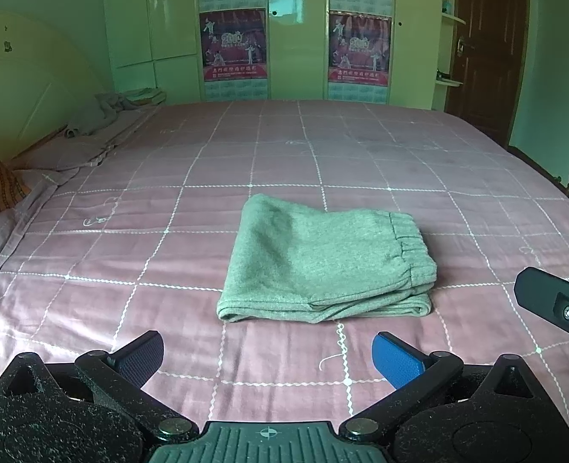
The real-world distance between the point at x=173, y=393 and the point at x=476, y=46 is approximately 301.4 centimeters.
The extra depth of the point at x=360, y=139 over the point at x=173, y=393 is 64.2 centimeters.
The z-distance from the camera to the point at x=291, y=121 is 111.1 centimeters.
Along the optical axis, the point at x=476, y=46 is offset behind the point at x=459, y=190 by 127.3 centimeters.
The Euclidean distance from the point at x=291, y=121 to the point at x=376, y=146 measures 34.2 centimeters.
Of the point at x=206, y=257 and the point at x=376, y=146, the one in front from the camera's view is the point at x=206, y=257.
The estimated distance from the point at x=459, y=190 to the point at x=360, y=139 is 36.8 centimeters.
